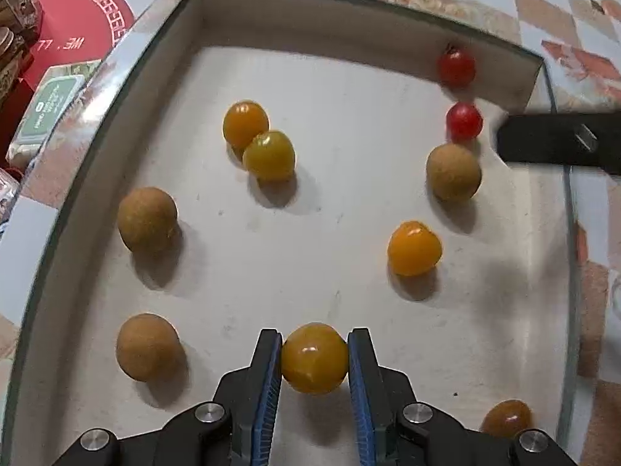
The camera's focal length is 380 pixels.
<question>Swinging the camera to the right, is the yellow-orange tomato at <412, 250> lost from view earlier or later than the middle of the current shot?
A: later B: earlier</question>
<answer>A</answer>
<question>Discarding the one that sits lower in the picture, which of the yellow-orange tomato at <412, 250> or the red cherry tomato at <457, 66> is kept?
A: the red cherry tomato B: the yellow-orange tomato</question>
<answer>A</answer>
